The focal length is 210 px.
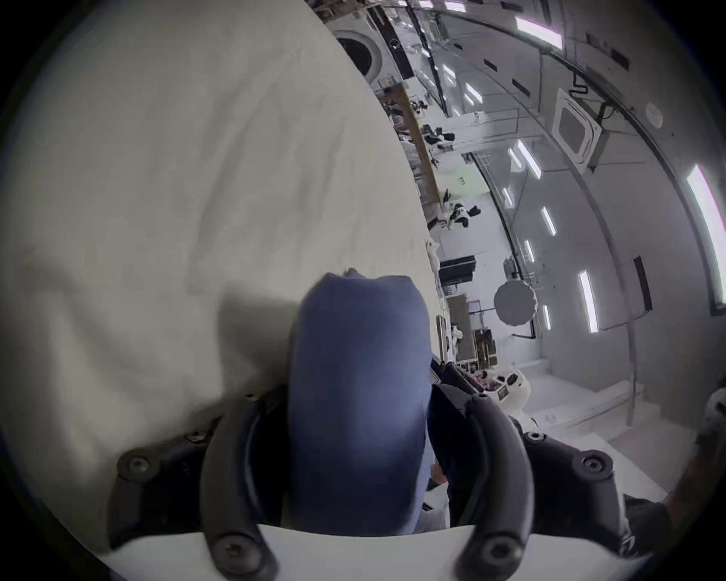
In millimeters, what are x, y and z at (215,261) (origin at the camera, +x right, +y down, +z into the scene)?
(-61, -12, 75)

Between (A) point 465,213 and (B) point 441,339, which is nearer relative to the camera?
(B) point 441,339

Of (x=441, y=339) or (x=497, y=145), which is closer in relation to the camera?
(x=441, y=339)

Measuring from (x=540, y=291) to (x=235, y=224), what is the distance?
407.73 inches

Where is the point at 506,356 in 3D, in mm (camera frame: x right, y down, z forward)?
(6424, 2925, 8031)

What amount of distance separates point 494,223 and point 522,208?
150.4 centimetres

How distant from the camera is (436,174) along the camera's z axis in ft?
16.115

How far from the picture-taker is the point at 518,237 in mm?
7847

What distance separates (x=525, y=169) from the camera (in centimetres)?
594.1

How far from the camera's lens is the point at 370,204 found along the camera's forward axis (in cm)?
26.4

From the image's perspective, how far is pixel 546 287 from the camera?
688.7 centimetres

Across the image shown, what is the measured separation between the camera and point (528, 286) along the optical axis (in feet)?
9.966

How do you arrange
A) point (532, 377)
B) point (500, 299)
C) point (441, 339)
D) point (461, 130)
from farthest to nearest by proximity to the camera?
point (532, 377)
point (461, 130)
point (500, 299)
point (441, 339)

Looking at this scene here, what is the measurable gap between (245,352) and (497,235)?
10.295 meters

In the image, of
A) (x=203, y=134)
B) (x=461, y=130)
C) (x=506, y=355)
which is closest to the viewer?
(x=203, y=134)

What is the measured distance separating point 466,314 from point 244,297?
3.812 meters

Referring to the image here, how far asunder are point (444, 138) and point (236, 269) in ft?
16.183

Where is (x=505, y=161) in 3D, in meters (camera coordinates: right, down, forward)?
(6.146, -5.604, 6.873)

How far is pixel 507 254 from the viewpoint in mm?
8028

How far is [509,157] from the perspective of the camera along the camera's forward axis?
6525 mm

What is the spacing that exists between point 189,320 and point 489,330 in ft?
34.176

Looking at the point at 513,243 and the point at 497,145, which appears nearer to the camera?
the point at 497,145

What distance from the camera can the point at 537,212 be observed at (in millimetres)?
6280
